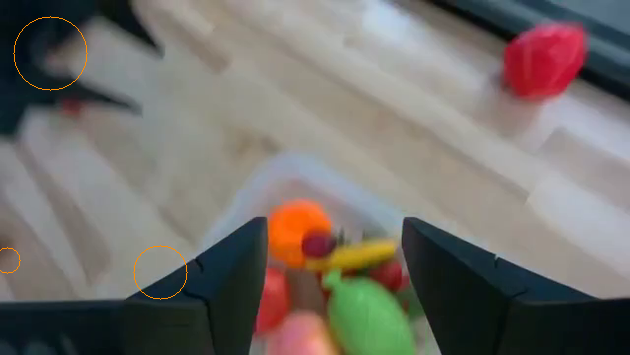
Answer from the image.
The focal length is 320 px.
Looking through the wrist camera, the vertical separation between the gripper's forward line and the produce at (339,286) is 0.09 metres down.
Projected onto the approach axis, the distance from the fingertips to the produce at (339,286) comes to 0.08 metres.
